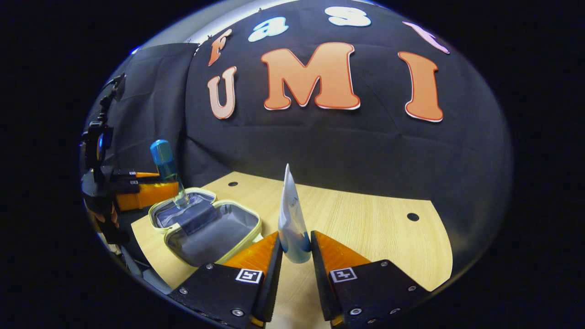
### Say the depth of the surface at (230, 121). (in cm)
64.7 cm, roughly.

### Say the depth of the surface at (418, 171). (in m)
Maybe 0.403 m.

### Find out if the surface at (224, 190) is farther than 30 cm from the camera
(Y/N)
Y

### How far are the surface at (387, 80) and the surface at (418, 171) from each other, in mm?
Roughly 373 mm in a straight line.

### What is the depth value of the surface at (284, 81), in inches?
It's about 17.7 in away.

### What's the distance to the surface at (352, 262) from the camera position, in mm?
Approximately 77 mm.

